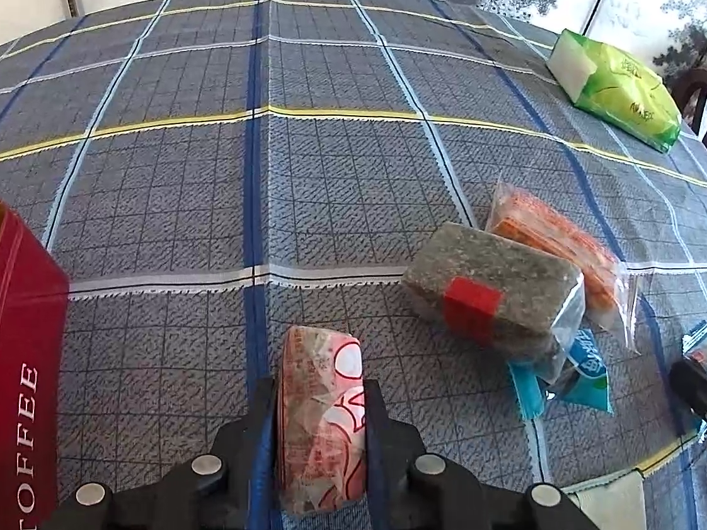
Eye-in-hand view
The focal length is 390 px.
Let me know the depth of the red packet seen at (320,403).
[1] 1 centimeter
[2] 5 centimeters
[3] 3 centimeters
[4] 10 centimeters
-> [4]
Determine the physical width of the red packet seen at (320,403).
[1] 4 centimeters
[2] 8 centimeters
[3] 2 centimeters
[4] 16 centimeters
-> [3]
